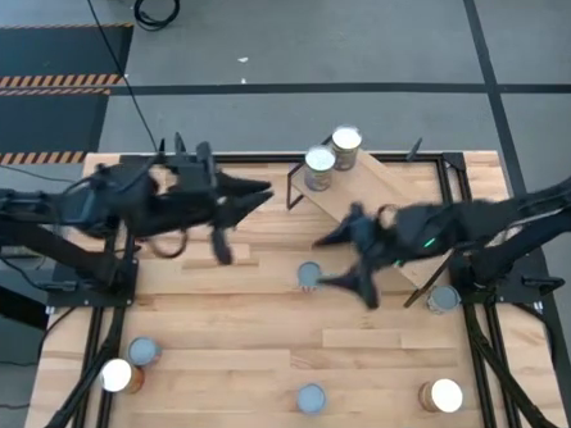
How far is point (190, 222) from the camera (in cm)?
57.6
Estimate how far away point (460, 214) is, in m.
0.623
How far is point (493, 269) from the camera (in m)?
0.879
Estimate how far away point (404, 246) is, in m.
0.635
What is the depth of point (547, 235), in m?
0.767
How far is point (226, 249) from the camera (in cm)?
53.2
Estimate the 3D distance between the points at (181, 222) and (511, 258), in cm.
67.8
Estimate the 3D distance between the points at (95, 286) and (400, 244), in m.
0.667
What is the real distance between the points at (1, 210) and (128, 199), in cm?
26.7
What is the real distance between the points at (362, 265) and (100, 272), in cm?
57.1
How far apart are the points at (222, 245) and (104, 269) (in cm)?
49.0
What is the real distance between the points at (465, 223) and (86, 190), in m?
0.559
